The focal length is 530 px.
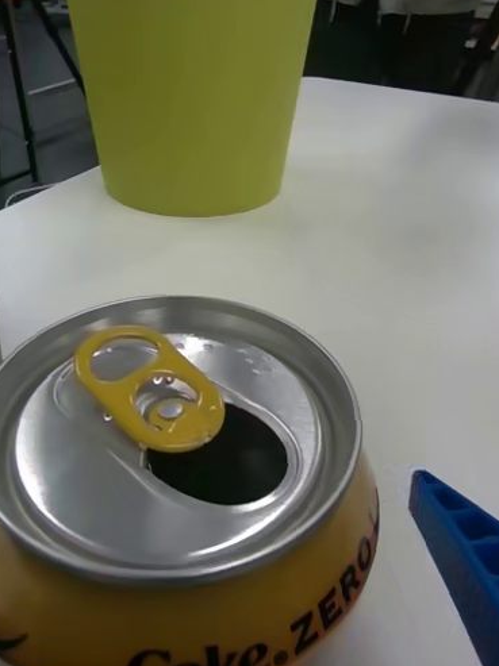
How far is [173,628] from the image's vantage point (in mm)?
62

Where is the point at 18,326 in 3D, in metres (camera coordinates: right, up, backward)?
(-0.131, 0.004, -0.295)

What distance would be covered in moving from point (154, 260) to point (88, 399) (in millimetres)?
295

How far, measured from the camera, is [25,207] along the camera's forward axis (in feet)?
1.390

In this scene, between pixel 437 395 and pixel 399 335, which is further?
pixel 399 335

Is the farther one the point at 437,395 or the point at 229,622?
the point at 437,395

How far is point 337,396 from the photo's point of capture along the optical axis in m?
0.085

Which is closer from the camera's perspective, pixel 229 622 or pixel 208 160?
pixel 229 622

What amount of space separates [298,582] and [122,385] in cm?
3.7

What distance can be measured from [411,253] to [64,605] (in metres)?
0.373

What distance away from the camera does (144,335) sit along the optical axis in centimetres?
8.8

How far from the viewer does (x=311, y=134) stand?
623 millimetres

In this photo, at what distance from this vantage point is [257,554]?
2.47 inches

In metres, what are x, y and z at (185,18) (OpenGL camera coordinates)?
(-0.040, 0.196, -0.328)

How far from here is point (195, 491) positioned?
0.227 feet

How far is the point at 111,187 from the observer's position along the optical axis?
443mm

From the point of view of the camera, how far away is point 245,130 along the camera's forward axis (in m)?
0.393

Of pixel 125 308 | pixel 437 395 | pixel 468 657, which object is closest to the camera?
pixel 125 308

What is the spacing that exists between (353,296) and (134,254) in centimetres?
15.3

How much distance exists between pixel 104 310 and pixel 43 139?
2.952 m

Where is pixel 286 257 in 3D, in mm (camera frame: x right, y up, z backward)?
(26, 54, -379)

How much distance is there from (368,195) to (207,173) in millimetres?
159

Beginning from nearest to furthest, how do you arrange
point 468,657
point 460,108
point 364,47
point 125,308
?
point 125,308 < point 468,657 < point 460,108 < point 364,47
